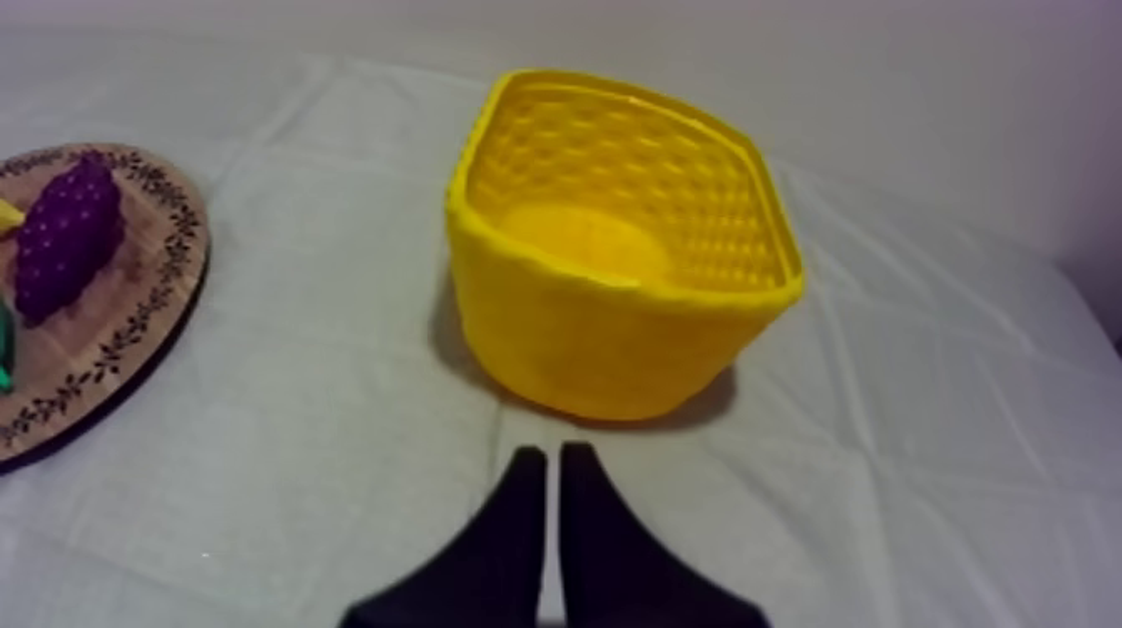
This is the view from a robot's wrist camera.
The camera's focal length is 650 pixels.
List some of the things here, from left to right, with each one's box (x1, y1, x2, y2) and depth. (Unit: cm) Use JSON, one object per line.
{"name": "brown decorated plate", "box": [0, 144, 209, 473], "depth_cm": 26.9}
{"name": "purple toy grapes", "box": [15, 152, 124, 326], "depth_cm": 29.6}
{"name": "yellow basket", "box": [447, 70, 803, 419], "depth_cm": 46.5}

